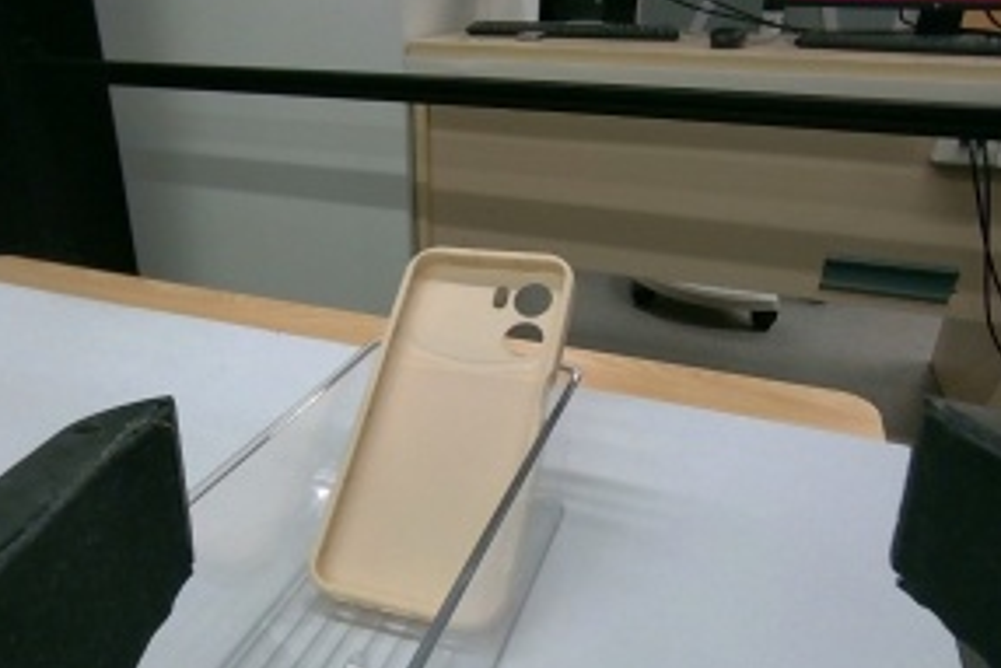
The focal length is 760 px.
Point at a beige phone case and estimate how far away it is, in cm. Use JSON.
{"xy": [470, 358], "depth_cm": 34.2}
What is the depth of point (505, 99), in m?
1.129
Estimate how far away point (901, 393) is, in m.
1.777
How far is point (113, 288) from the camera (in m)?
0.680
